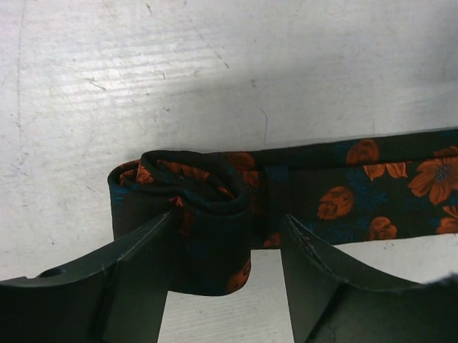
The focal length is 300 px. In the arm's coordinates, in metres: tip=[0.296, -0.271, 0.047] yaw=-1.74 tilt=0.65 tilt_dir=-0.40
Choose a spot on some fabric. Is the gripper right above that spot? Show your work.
Fabric: pixel (414, 185)
Where the gripper would land: (228, 219)
Error right in the picture ≈ 0.121 m
Error up in the picture ≈ 0.009 m
Picture right, in the arm's axes = (cos(yaw), sin(yaw)) = (cos(-1.74), sin(-1.74)) = (-0.168, -0.986)
Picture up, in the arm's axes = (-sin(yaw), cos(yaw)) = (0.986, -0.168)
Move = error right · picture right + error up · picture up = 0.121 · (-0.168, -0.986) + 0.009 · (0.986, -0.168) = (-0.011, -0.121) m
Goal = tip + move = (0.296, -0.271) + (-0.011, -0.121) = (0.285, -0.392) m
Length of the move = √((-0.011)² + (-0.121)²) = 0.121 m
Lined up (within 0.02 m)? 0.121 ≥ 0.02, so no
